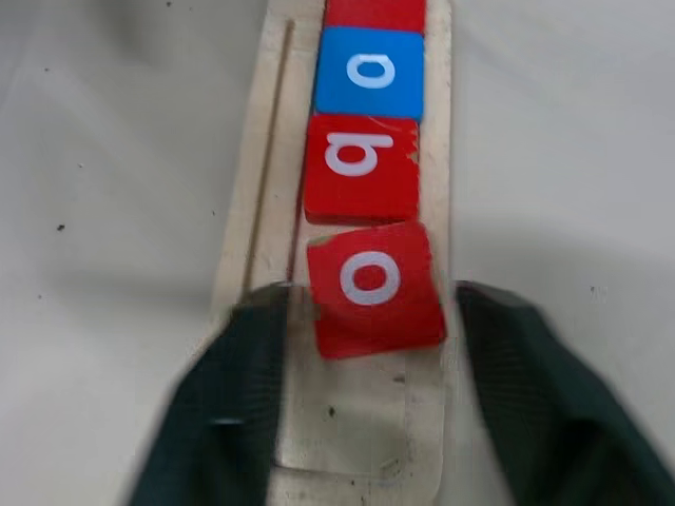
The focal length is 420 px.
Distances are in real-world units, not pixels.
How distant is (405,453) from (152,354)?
0.068m

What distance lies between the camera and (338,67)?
122 millimetres

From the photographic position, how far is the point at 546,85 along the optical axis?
0.449ft

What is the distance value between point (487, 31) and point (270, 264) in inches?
4.37

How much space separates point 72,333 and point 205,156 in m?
0.061

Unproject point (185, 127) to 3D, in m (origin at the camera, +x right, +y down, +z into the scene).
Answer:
(-0.046, -0.039, 0.128)

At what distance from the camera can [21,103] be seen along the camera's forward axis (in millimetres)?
130

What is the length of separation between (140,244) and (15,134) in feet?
0.185

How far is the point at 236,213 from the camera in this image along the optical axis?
11.5 centimetres

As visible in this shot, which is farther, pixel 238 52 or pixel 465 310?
pixel 238 52

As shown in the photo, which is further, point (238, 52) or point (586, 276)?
point (238, 52)

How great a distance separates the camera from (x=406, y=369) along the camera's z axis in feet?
0.324

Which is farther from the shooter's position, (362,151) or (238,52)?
(238,52)

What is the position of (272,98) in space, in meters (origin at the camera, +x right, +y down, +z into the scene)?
(-0.018, -0.047, 0.127)

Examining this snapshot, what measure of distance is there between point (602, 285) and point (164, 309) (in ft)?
0.396

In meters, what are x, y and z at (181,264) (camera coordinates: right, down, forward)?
(-0.041, 0.003, 0.115)

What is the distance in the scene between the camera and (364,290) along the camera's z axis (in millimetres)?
95

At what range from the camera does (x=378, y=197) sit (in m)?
0.108

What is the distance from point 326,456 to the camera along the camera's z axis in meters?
0.098

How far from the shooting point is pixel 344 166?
11.1 cm

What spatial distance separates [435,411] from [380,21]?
0.113 m
